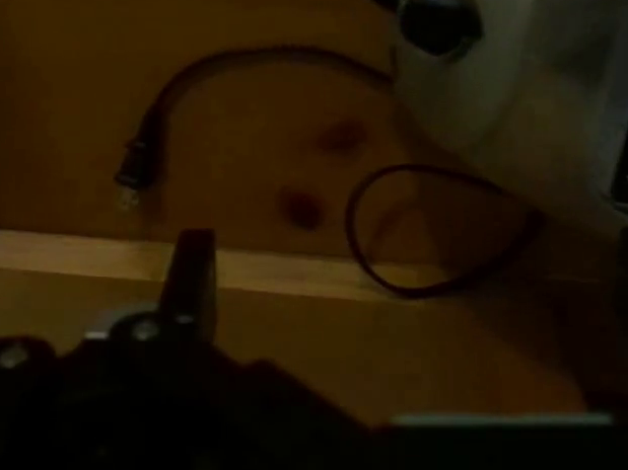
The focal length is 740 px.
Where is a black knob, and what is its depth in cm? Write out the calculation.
Location: (439, 19)
Edges: (402, 34), (475, 10)
Span in pixels = sqrt((475 - 402)^2 + (34 - 10)^2) = 77 px
Physical span ≈ 2.5 cm
Distance = focal length * physical span / span in pixels = 740 * 2.5 / 77 = 24.0 cm
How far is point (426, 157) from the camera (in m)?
0.435
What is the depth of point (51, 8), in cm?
41.9
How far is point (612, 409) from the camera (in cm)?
47.5
